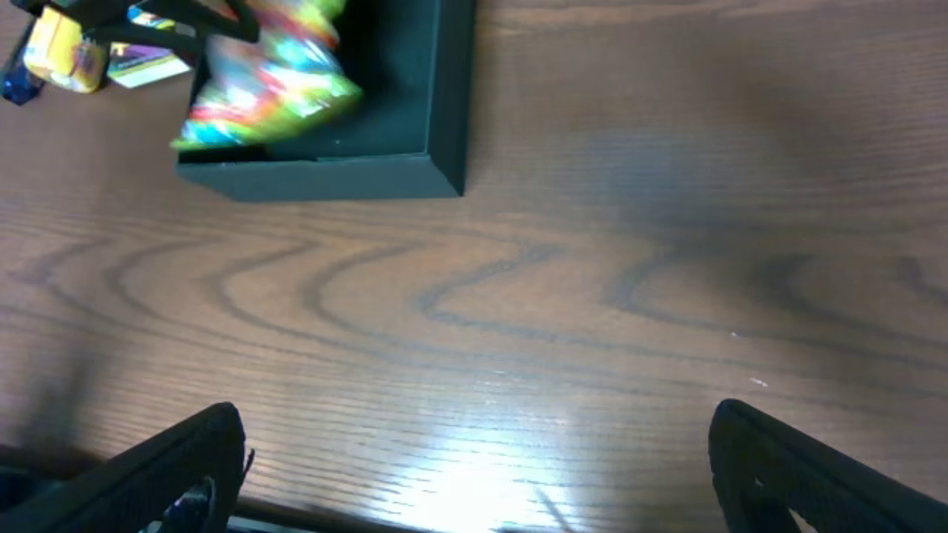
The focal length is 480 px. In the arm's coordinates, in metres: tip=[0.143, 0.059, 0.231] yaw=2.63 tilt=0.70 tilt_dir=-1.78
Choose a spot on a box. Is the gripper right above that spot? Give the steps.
Box: at (374, 162)
Where the gripper would land: (557, 397)
Gap right in the picture ≈ -0.107 m
Gap up in the picture ≈ 0.148 m
Picture right, in the arm's axes = (cos(yaw), sin(yaw)) = (cos(2.63), sin(2.63)) = (-0.872, 0.490)
Picture up, in the arm's axes = (-sin(yaw), cos(yaw)) = (-0.490, -0.872)
Move = gap right * picture right + gap up * picture up = -0.107 * (-0.872, 0.490) + 0.148 * (-0.490, -0.872) = (0.021, -0.181) m
Goal = tip + move = (0.143, 0.059) + (0.021, -0.181) = (0.164, -0.122) m
Length of the move = sqrt(0.021^2 + (-0.181)^2) = 0.182 m
Lined up (within 0.02 m)? 0.182 >= 0.02, so no
